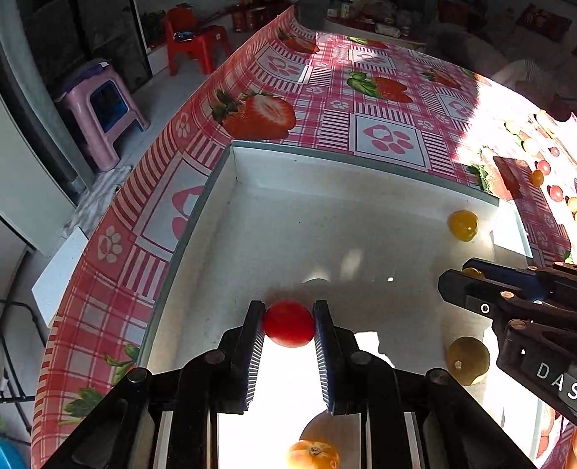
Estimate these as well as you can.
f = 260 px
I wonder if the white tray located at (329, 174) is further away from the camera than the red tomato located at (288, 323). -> yes
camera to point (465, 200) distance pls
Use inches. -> Maybe 5.8 inches.
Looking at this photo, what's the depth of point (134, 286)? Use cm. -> 12.3 centimeters, roughly.
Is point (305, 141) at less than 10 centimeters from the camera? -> no
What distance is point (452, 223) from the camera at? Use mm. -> 158 millimeters from the camera.
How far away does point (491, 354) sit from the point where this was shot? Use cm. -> About 11.3 centimeters.
